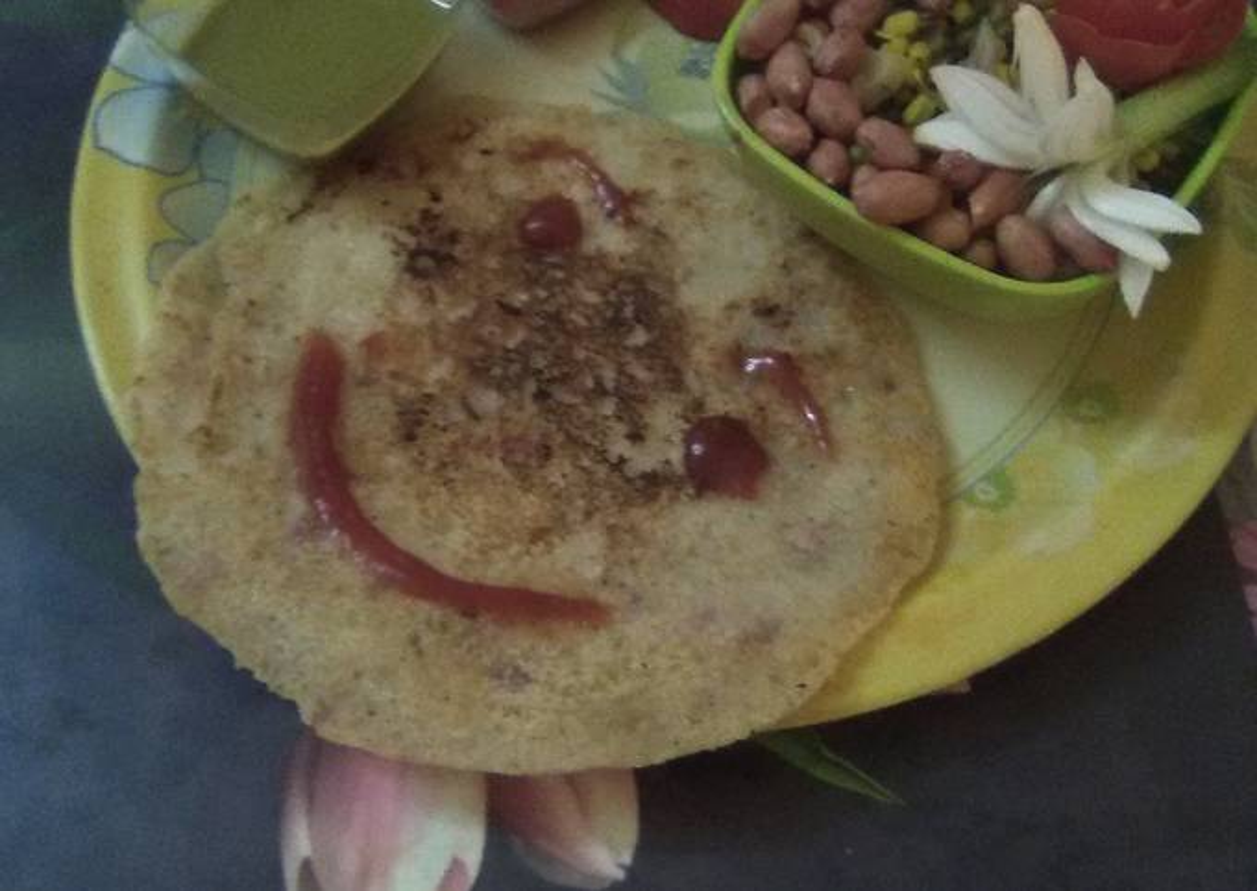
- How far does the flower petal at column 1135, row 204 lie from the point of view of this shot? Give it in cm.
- 37.9 cm
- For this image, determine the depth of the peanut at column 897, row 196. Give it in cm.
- 38.3 cm
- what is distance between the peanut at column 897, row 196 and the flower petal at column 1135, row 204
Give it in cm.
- 4.1 cm
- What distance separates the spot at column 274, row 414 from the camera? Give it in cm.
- 40.2 cm
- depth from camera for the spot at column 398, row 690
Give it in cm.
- 38.2 cm
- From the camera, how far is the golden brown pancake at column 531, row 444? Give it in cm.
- 40.3 cm
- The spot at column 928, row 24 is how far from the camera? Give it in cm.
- 40.6 cm
